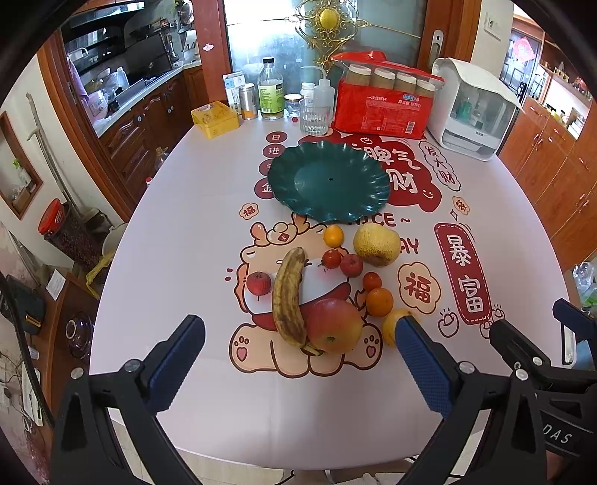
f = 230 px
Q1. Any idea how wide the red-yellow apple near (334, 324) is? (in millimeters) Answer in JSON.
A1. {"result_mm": 66}

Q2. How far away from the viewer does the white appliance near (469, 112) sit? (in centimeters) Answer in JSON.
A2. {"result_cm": 42.7}

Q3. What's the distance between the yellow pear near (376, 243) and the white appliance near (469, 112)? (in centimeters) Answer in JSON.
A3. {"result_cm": 57.3}

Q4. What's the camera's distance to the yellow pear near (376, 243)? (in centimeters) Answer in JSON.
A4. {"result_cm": 29.9}

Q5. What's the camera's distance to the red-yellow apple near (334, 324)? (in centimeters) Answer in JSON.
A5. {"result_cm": 24.8}

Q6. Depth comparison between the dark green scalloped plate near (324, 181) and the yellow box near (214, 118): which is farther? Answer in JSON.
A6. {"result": "yellow box"}

